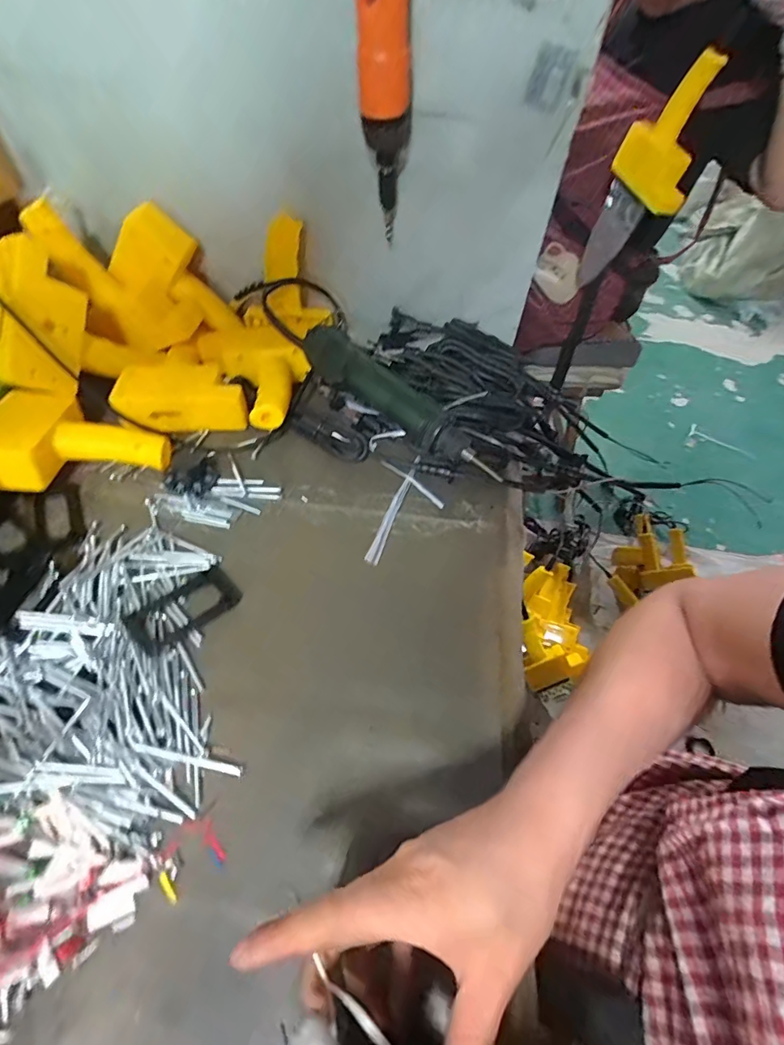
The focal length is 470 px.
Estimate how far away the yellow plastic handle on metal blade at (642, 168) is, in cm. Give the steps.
Opposite edges: (726, 55), (580, 288)
True span across the view ≈ 44.4 cm
Apparent span = √((726 - 580)² + (288 - 55)²) = 275 px
Depth = focal length × true span / apparent span = 470 × 44.4 / 275 = 75.9 cm
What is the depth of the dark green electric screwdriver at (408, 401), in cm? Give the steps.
Opposite edges: (307, 332), (501, 482)
True span across the view ≈ 24.8 cm
Apparent span = √((501 - 307)² + (482 - 332)²) = 245 px
Depth = focal length × true span / apparent span = 470 × 24.8 / 245 = 47.6 cm
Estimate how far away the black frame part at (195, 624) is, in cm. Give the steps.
Opposite edges: (134, 642), (233, 583)
True span across the view ≈ 9.1 cm
Apparent span = √((233 - 134)² + (642 - 583)²) = 115 px
Depth = focal length × true span / apparent span = 470 × 9.1 / 115 = 37.2 cm
